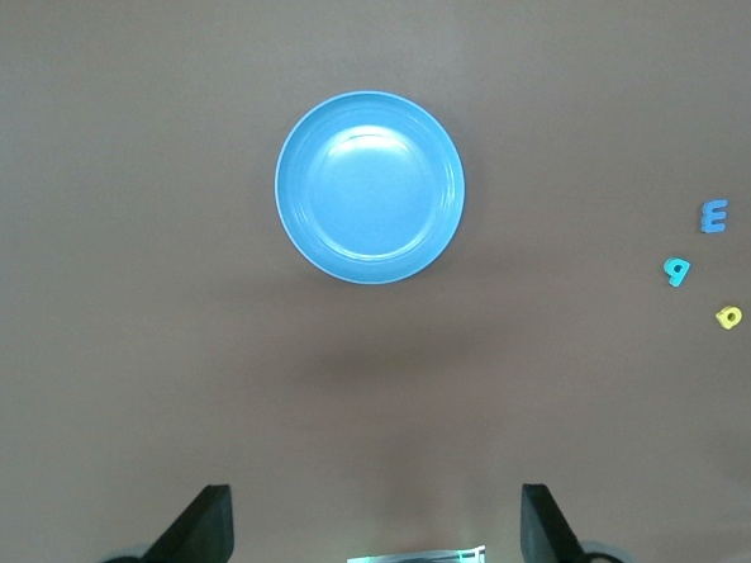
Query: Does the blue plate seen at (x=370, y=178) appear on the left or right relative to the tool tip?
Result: left
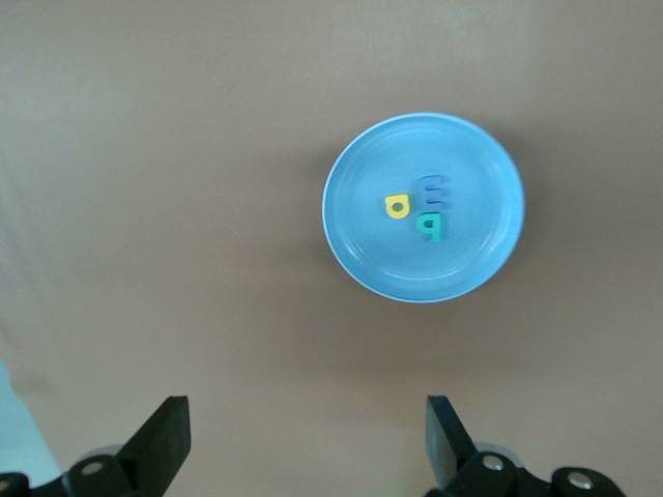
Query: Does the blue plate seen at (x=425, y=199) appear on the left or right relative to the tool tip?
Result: right
